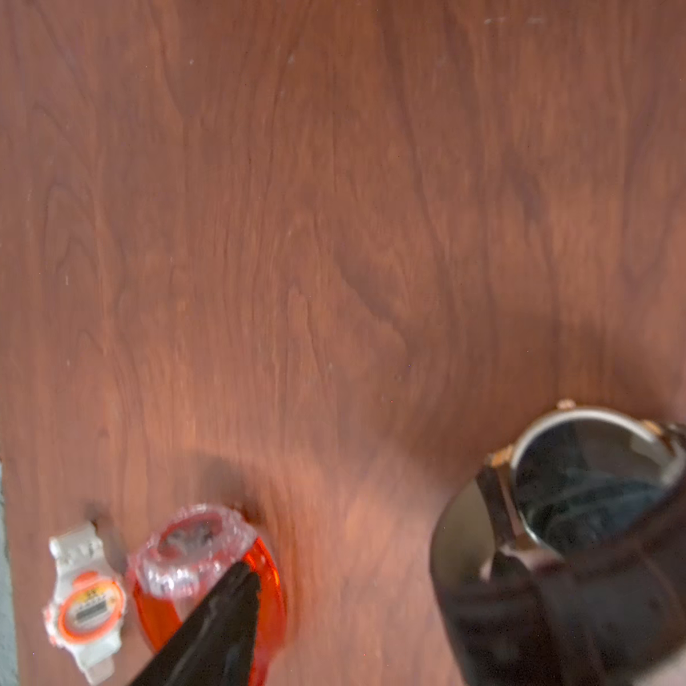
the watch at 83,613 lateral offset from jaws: Left: 14.6 cm.
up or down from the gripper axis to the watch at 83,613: Down.
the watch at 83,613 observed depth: 18.9 cm.
